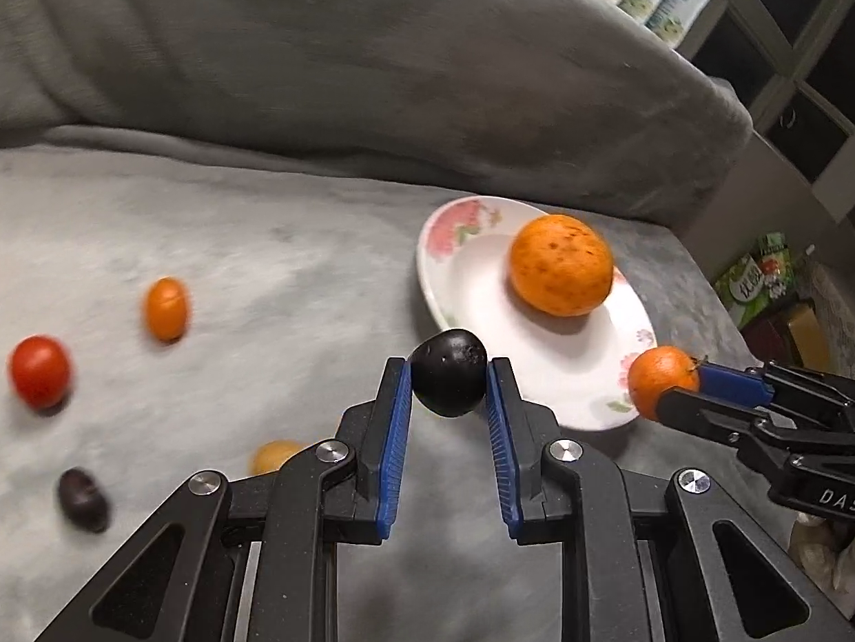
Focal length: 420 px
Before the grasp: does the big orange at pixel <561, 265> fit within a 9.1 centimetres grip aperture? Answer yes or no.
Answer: Yes
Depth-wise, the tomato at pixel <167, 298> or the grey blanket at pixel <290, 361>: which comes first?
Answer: The tomato
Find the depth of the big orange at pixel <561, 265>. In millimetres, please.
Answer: 246 millimetres
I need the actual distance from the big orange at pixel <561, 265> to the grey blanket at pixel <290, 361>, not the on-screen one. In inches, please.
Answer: 6.3 inches
